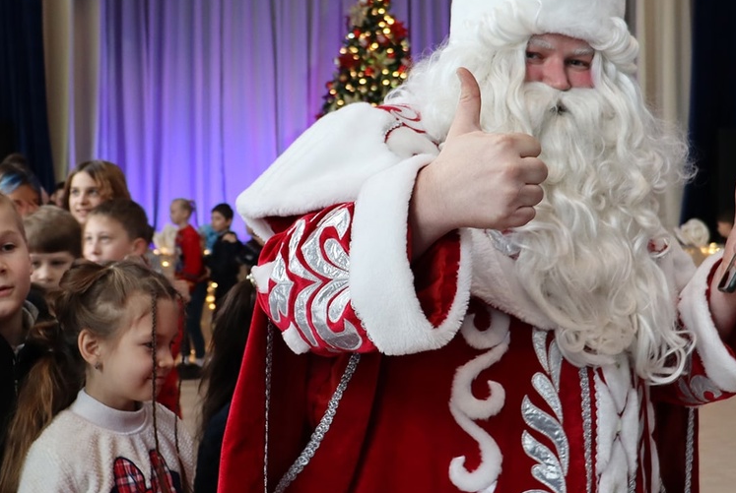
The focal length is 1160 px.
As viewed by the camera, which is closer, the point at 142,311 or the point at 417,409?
the point at 417,409

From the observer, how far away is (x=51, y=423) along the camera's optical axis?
6.02 ft

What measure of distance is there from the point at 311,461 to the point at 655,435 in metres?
0.54

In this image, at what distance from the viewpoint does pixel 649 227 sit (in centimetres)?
153

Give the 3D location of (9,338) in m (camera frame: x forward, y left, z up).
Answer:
(2.01, 0.63, -0.16)

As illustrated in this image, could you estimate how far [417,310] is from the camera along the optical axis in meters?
1.19

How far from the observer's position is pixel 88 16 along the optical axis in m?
11.4

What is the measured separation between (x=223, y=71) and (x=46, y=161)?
2.17 metres

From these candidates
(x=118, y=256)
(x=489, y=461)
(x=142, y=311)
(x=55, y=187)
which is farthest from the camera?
(x=55, y=187)

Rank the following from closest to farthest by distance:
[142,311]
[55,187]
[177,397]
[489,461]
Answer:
[489,461] < [142,311] < [177,397] < [55,187]

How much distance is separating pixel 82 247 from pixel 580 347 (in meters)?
2.17

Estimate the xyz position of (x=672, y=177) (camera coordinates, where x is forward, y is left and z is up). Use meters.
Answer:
(1.64, -0.42, 0.10)

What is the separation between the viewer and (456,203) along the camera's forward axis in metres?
1.18

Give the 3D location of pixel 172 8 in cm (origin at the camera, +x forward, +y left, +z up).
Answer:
(1176, 198, 242)

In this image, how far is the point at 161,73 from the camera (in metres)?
11.8

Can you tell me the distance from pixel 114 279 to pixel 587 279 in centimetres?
91

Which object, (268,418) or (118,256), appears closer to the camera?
(268,418)

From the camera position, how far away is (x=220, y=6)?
11898 mm

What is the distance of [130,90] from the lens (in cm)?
1166

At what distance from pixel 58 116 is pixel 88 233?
8141 millimetres

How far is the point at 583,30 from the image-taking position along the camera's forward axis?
5.12ft

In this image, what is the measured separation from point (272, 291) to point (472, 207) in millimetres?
267

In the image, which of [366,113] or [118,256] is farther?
[118,256]
